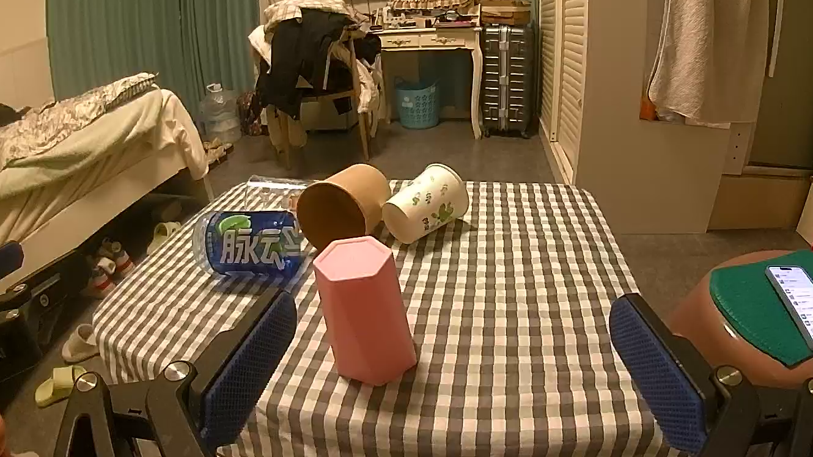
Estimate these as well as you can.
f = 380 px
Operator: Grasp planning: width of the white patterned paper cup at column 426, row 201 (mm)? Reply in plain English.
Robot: roughly 63 millimetres
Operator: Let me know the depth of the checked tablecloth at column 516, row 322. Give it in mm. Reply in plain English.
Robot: It's 301 millimetres away.
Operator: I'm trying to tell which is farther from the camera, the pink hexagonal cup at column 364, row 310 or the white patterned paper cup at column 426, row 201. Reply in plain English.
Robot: It's the white patterned paper cup.
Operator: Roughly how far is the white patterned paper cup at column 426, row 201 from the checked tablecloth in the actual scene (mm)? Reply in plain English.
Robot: Estimated: 165 millimetres.
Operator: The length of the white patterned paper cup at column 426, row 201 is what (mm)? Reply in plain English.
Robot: Probably 102 millimetres.
